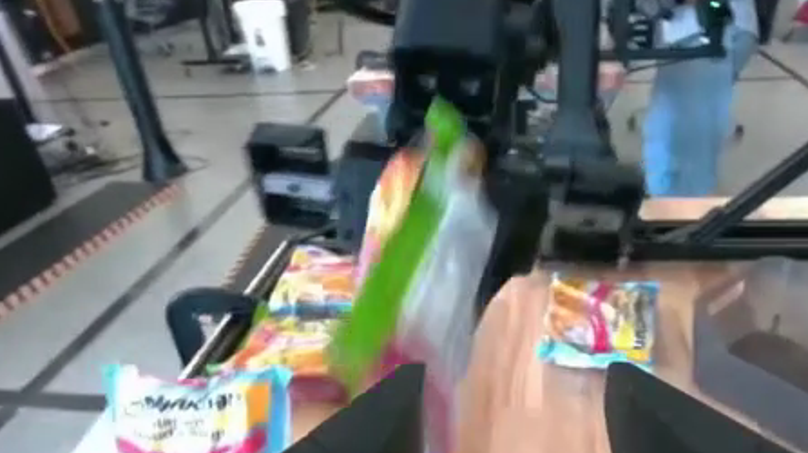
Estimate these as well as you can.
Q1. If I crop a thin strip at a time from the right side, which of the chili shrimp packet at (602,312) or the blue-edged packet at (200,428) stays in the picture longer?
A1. the blue-edged packet

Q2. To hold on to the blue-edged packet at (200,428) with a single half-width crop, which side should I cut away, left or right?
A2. right

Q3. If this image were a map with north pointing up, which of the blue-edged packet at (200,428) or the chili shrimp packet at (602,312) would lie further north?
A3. the chili shrimp packet

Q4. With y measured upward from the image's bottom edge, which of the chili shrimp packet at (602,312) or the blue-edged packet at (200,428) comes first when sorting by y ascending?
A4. the blue-edged packet

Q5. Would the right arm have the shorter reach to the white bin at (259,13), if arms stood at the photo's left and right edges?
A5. no

